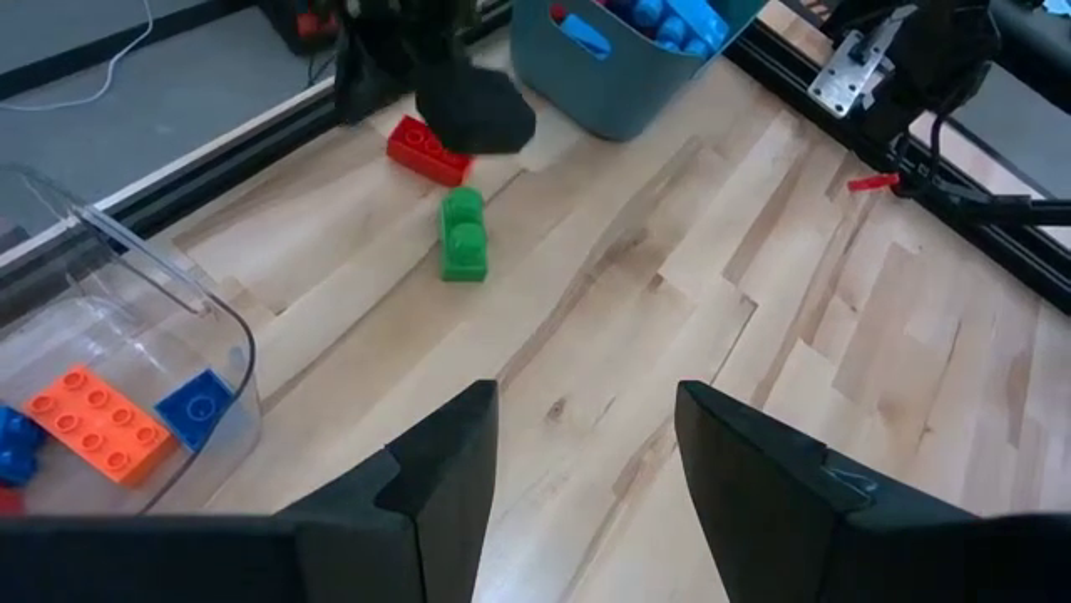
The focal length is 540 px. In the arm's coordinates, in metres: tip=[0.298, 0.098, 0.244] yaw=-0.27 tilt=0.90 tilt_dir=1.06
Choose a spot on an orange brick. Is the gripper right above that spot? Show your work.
Orange brick: at (101, 424)
Spot straight below the gripper: (437, 541)
Gap right in the image ≈ -0.183 m
Gap up in the image ≈ 0.048 m
Image right, in the arm's axes = (cos(yaw), sin(yaw)) = (cos(-0.27), sin(-0.27)) = (0.964, -0.267)
Image up, in the arm's axes = (-sin(yaw), cos(yaw)) = (0.267, 0.964)
Move = gap right × image right + gap up × image up = -0.183 × (0.964, -0.267) + 0.048 × (0.267, 0.964) = (-0.164, 0.095) m
Target = tip + move = (0.298, 0.098) + (-0.164, 0.095) = (0.134, 0.193) m
Distance to move = √((-0.164)² + 0.095²) = 0.190 m
Lined up (within 0.02 m)? 0.190 ≥ 0.02, so no
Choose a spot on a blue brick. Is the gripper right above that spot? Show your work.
Blue brick: at (198, 407)
Spot straight below the gripper: (437, 541)
Gap right in the image ≈ -0.142 m
Gap up in the image ≈ 0.062 m
Image right, in the arm's axes = (cos(yaw), sin(yaw)) = (cos(-0.27), sin(-0.27)) = (0.964, -0.267)
Image up, in the arm's axes = (-sin(yaw), cos(yaw)) = (0.267, 0.964)
Move = gap right × image right + gap up × image up = -0.142 × (0.964, -0.267) + 0.062 × (0.267, 0.964) = (-0.120, 0.098) m
Target = tip + move = (0.298, 0.098) + (-0.120, 0.098) = (0.178, 0.196) m
Distance to move = √((-0.120)² + 0.098²) = 0.155 m
Lined up (within 0.02 m)? 0.155 ≥ 0.02, so no
